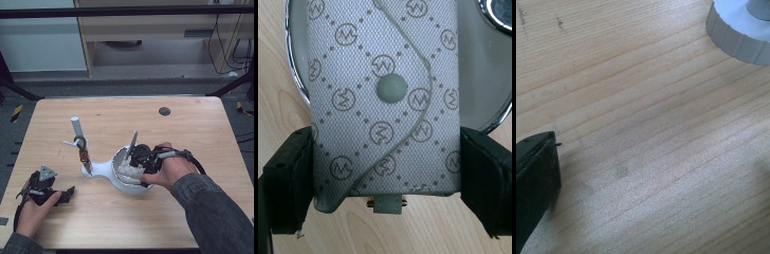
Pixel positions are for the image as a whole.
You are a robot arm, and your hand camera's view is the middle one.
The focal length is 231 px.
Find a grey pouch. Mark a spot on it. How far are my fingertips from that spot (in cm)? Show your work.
Where the fingertips would meet: at (383, 140), depth ≈ 11.2 cm
Grey pouch: at (385, 100), depth ≈ 8.2 cm
Forward = object depth - fingertip depth = 8.2 - 11.2 = -3.0 cm
Right of the fingertips ≈ -0.2 cm
Down from the fingertips ≈ -1.6 cm
Distance = sqrt(forward^2 + right^2 + down^2) = sqrt((-3.0)^2 + (-0.2)^2 + (-1.6)^2) = 3.4 cm
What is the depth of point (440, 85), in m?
0.08
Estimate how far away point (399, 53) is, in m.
0.08
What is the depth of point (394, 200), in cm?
8.6
